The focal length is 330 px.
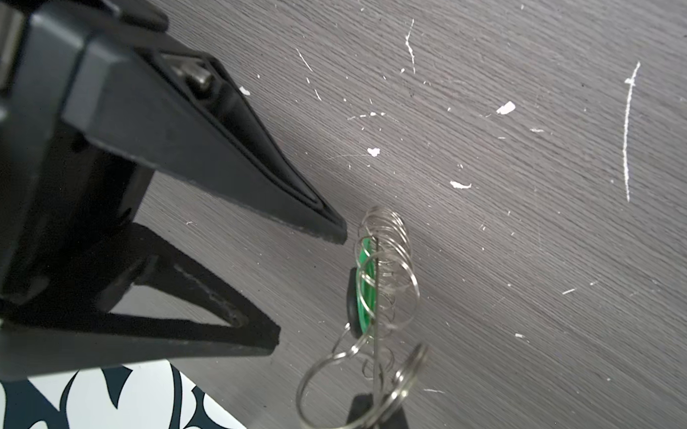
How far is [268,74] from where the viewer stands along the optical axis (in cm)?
30.4

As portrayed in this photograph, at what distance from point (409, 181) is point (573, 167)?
11.7 cm

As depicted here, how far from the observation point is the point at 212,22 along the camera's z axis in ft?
1.026

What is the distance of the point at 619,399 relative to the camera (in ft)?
0.814

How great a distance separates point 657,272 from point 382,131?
0.711 ft

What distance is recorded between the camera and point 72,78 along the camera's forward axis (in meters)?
0.080

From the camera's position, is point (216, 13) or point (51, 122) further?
point (216, 13)

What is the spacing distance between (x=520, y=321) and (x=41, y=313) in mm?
293

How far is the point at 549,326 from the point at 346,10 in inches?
11.03

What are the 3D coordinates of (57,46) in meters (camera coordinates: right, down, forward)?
(-0.060, -0.033, 0.078)

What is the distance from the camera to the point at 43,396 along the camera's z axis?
55.6 centimetres

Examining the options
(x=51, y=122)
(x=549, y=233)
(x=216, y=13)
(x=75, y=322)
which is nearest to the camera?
(x=51, y=122)

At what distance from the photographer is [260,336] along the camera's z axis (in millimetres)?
135

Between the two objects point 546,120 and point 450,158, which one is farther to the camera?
point 450,158

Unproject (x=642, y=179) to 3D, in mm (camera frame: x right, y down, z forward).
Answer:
(191, -21, 196)

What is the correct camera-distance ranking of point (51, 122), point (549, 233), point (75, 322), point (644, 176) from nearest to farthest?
point (51, 122) < point (75, 322) < point (644, 176) < point (549, 233)

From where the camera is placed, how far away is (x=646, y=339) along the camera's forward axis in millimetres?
224

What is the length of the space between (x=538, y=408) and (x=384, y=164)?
0.252 m

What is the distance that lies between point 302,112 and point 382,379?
0.248 metres

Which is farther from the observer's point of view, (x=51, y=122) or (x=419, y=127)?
(x=419, y=127)

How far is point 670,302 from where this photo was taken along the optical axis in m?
0.209

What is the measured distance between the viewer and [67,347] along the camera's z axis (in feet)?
0.346

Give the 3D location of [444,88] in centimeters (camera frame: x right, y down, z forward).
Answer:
(7.4, -8.4, 23.6)
